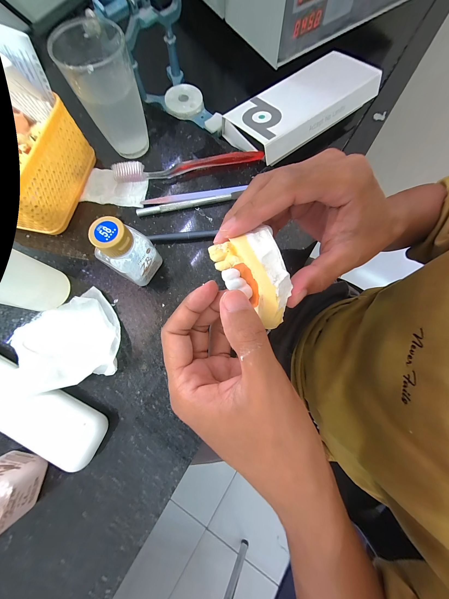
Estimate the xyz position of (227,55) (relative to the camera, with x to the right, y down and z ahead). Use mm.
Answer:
(6, -426, 350)

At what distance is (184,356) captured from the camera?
4.98 inches

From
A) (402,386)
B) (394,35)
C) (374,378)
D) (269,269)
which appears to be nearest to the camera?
(269,269)

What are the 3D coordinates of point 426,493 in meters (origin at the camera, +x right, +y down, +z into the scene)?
(0.151, 0.145, 0.149)

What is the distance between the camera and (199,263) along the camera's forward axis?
0.760 ft

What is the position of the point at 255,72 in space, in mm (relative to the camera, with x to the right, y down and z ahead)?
(50, -362, 319)

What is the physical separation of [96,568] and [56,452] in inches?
4.03

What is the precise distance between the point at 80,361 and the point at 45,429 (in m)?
0.06

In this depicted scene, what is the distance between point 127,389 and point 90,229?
15.2 cm

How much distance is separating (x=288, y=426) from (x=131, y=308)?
0.19m

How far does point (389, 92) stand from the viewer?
52.7 cm

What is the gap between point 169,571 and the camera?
0.98 metres

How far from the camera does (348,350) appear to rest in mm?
319

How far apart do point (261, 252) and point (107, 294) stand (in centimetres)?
18.8

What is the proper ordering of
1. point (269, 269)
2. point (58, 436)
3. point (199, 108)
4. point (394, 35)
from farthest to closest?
point (394, 35)
point (199, 108)
point (58, 436)
point (269, 269)

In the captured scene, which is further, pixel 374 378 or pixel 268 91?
pixel 268 91

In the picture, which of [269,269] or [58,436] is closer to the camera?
[269,269]

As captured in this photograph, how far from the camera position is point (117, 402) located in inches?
7.76

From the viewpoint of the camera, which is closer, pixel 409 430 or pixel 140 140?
pixel 409 430

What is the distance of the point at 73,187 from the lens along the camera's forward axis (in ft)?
0.78

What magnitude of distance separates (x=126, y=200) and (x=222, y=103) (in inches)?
13.83

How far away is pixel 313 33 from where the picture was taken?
289 mm

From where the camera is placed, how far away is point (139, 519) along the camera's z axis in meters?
0.17
